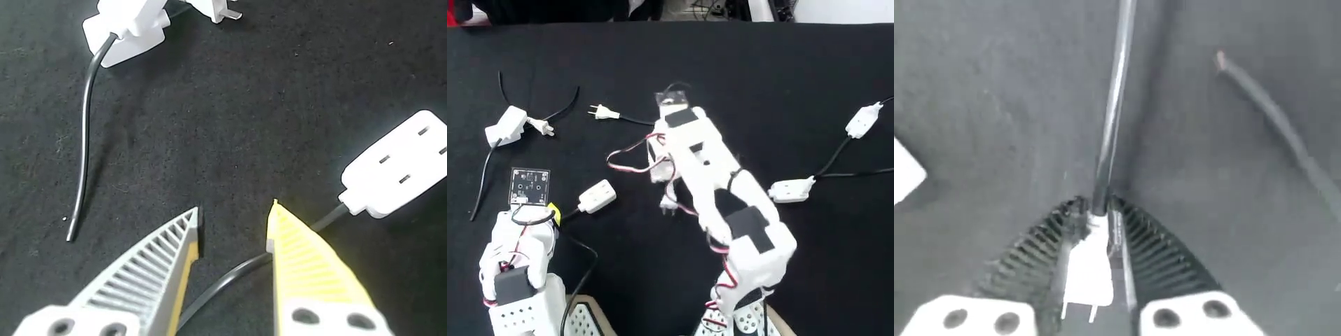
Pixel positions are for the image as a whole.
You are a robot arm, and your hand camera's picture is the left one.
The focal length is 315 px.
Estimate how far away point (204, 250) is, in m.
0.152
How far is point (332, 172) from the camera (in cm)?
14.9
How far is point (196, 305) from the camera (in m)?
0.145
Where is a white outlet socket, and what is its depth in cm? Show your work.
Position in the image: (401, 168)
Edge pixels: (377, 141), (417, 196)
Size in the image = √((417 - 377)² + (196 - 141)²) = 68 px
Physical size ≈ 2.7 cm
Distance = focal length · physical size / size in the image = 315 · 2.7 / 68 = 12.5 cm
